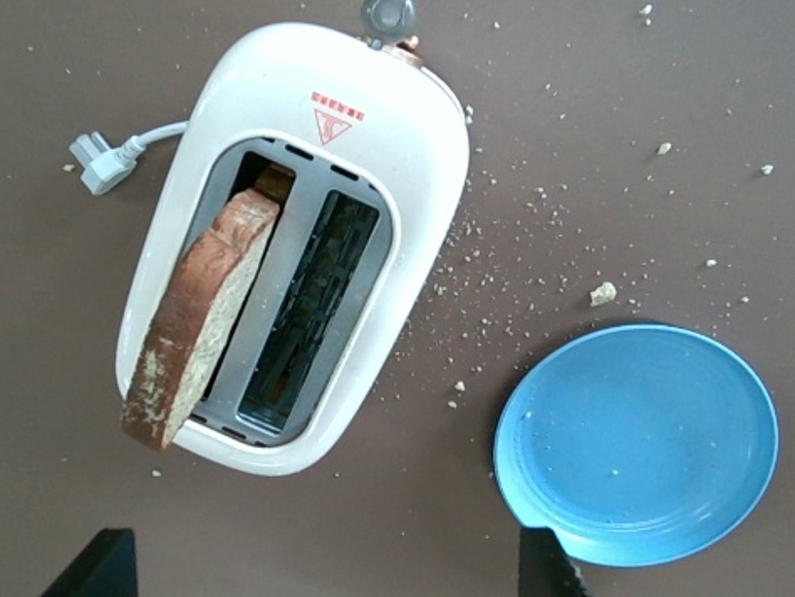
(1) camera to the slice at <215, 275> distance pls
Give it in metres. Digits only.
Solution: 0.24
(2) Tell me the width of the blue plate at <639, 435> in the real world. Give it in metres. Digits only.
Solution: 0.20
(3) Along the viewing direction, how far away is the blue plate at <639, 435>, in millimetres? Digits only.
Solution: 480
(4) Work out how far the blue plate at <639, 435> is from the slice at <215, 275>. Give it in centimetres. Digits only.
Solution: 37
